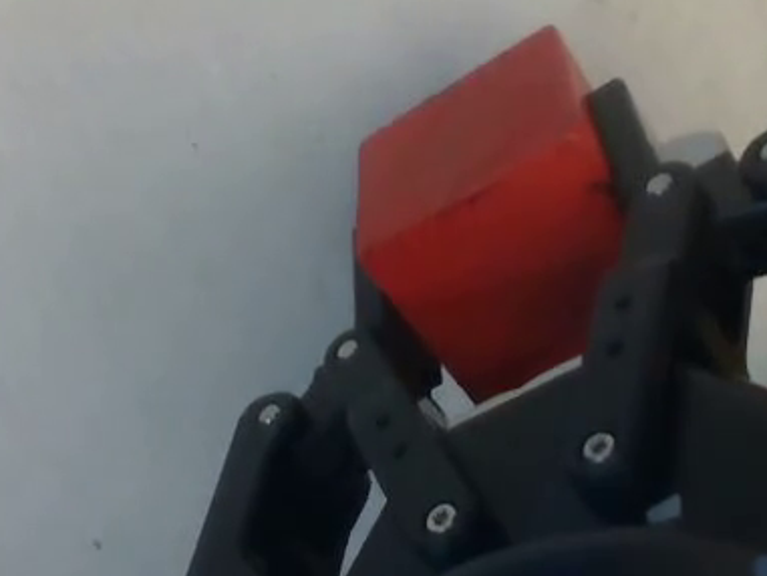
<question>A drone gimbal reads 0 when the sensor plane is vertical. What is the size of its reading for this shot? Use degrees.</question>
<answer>59</answer>
